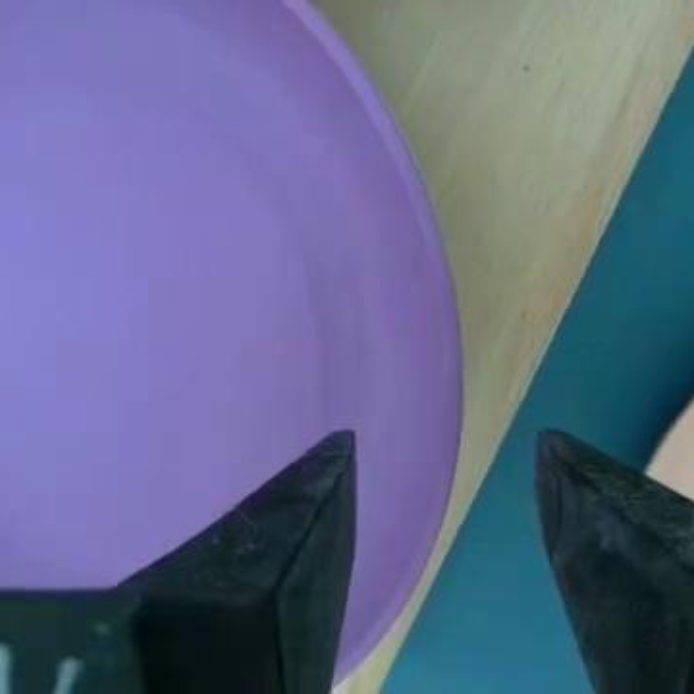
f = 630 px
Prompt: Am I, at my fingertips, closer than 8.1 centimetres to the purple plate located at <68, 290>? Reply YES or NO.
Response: NO

